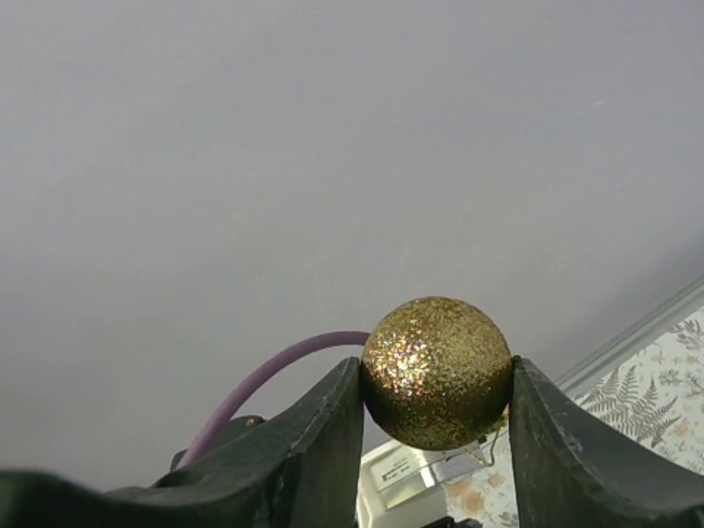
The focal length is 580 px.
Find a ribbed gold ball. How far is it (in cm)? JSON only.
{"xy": [436, 382], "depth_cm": 12.9}
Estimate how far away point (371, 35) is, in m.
0.538
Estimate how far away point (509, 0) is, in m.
0.560
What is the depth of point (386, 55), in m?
0.549
